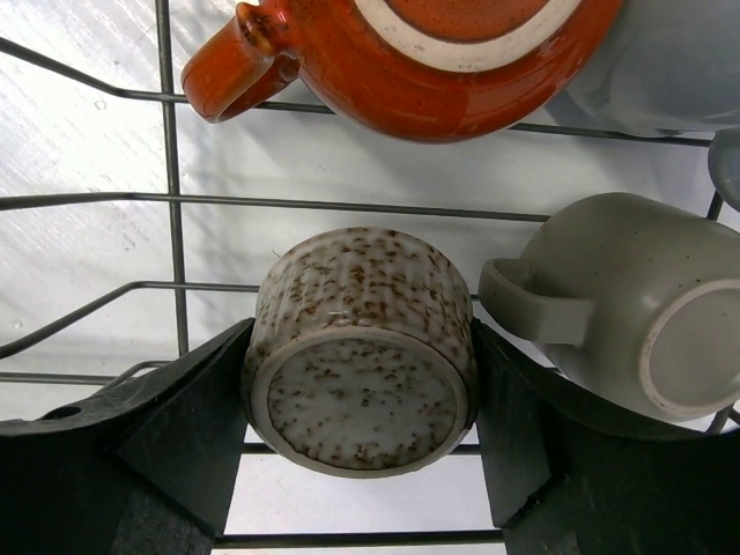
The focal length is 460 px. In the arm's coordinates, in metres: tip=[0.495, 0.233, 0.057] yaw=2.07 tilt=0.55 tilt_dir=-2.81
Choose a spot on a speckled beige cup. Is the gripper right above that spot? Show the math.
Speckled beige cup: pixel (361, 348)
Going straight down, the gripper lands at: (363, 331)
Gap right in the image ≈ -0.002 m
Gap up in the image ≈ 0.015 m (measured parallel to the ground, though from here the point appears below the landing spot)
Image right, in the arm's axes = (cos(yaw), sin(yaw)) = (cos(2.07), sin(2.07)) = (-0.479, 0.878)
Image up, in the arm's axes = (-sin(yaw), cos(yaw)) = (-0.878, -0.479)
Move = gap right · image right + gap up · image up = -0.002 · (-0.479, 0.878) + 0.015 · (-0.878, -0.479) = (-0.012, -0.009) m
Goal = tip + move = (0.495, 0.233) + (-0.012, -0.009) = (0.483, 0.224) m
Distance to move = √((-0.012)² + (-0.009)²) = 0.015 m
Lined up (within 0.02 m)? 0.015 < 0.02, so yes
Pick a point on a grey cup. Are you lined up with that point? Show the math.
Grey cup: pixel (624, 311)
Going straight down, the gripper lands at: (363, 331)
Gap right in the image ≈ 0.066 m
Gap up in the image ≈ 0.020 m
Image right, in the arm's axes = (cos(yaw), sin(yaw)) = (cos(2.07), sin(2.07)) = (-0.479, 0.878)
Image up, in the arm's axes = (-sin(yaw), cos(yaw)) = (-0.878, -0.479)
Move = gap right · image right + gap up · image up = 0.066 · (-0.479, 0.878) + 0.020 · (-0.878, -0.479) = (-0.049, 0.048) m
Goal = tip + move = (0.495, 0.233) + (-0.049, 0.048) = (0.446, 0.281) m
Distance to move = √((-0.049)² + 0.048²) = 0.069 m
Lined up (within 0.02 m)? 0.069 ≥ 0.02, so no
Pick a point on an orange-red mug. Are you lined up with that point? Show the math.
Orange-red mug: pixel (441, 58)
Going straight down, the gripper lands at: (363, 331)
Gap right in the image ≈ 0.013 m
Gap up in the image ≈ 0.076 m
Image right, in the arm's axes = (cos(yaw), sin(yaw)) = (cos(2.07), sin(2.07)) = (-0.479, 0.878)
Image up, in the arm's axes = (-sin(yaw), cos(yaw)) = (-0.878, -0.479)
Move = gap right · image right + gap up · image up = 0.013 · (-0.479, 0.878) + 0.076 · (-0.878, -0.479) = (-0.073, -0.025) m
Goal = tip + move = (0.495, 0.233) + (-0.073, -0.025) = (0.422, 0.208) m
Distance to move = √((-0.073)² + (-0.025)²) = 0.077 m
Lined up (within 0.02 m)? 0.077 ≥ 0.02, so no
